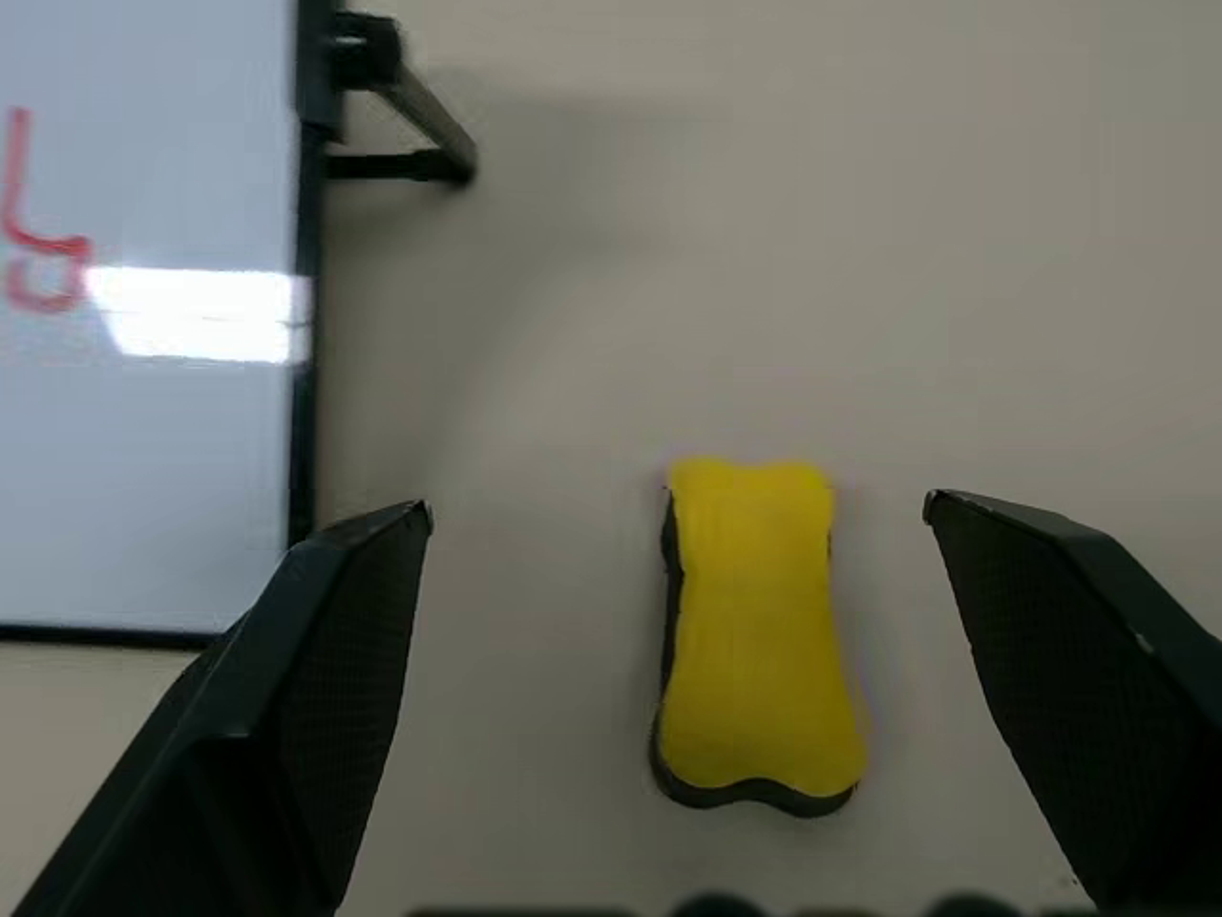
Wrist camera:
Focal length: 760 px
Prompt: Any idea how wide the eraser seen at (749, 633) is in centimetres? Round it. Reply in plain English.
Response: I'd say 3 centimetres.

Prompt: What is the longest measurement of the eraser seen at (749, 633) in centimetres? Round it. Reply in plain English.
Response: Looks like 7 centimetres.

Prompt: camera to the eraser seen at (749, 633) distance pls
In centimetres, please. Round it. Reply in plain English.
Response: Around 15 centimetres.

